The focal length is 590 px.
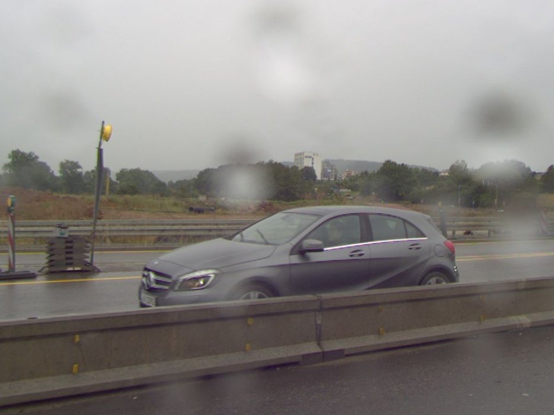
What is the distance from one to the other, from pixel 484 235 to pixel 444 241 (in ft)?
56.3

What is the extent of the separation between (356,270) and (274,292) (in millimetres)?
1072

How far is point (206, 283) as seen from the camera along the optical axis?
21.9 ft

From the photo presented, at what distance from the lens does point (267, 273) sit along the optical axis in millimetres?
6363

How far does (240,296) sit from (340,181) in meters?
22.8

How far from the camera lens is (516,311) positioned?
7128 mm

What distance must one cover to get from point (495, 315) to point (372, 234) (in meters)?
1.74

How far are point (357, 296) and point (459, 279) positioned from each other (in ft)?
5.11

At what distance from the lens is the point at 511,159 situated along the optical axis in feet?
84.9

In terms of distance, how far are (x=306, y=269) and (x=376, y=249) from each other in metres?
1.03

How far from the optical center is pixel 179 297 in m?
6.77

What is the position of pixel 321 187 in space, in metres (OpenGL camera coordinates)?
(2.21, 0.94, -28.98)

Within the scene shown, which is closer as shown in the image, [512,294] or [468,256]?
[512,294]

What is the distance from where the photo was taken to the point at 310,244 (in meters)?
6.62

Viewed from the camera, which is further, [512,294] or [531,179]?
[531,179]

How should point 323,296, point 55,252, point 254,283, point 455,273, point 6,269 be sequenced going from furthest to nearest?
point 55,252 → point 6,269 → point 455,273 → point 254,283 → point 323,296

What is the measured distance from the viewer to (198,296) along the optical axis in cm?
658

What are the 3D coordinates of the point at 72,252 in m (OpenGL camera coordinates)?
(-4.17, -0.89, -11.96)

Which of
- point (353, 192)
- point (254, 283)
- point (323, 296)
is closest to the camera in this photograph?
point (323, 296)

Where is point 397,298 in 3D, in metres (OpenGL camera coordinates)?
(1.25, -0.90, -6.08)

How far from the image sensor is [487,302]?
22.5 feet

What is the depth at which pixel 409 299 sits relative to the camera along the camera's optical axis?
6.24 m
